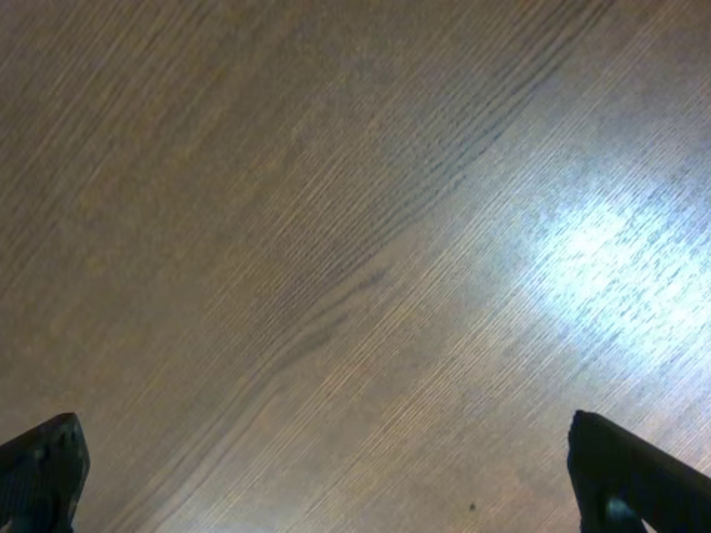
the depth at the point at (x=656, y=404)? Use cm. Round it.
35
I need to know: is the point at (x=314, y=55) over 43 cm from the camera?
no
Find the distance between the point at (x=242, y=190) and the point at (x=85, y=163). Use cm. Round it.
9
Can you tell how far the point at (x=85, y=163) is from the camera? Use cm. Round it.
26
